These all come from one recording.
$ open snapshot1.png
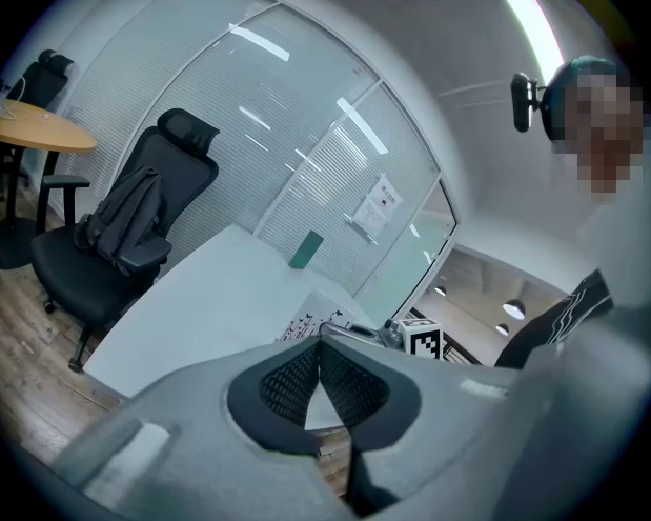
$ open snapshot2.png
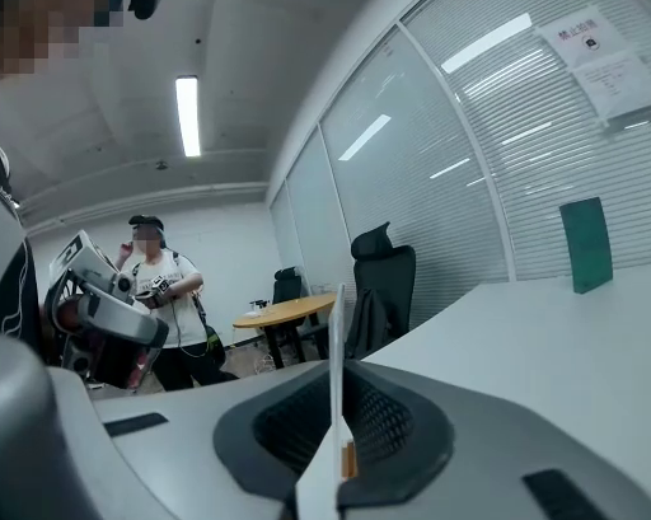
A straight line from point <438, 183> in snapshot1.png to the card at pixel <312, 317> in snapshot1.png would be 2.021 m long.
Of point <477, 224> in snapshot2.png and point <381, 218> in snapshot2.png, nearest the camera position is point <477, 224> in snapshot2.png.
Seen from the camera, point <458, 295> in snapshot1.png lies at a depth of 4.189 m.
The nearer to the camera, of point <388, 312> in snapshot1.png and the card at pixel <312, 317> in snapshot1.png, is the card at pixel <312, 317> in snapshot1.png.
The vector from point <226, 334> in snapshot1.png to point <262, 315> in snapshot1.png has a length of 0.127 m.
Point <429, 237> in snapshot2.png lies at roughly 0.960 m from the camera.
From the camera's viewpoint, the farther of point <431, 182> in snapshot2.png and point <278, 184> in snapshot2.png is point <278, 184> in snapshot2.png.
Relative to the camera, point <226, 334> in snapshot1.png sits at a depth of 0.263 m.
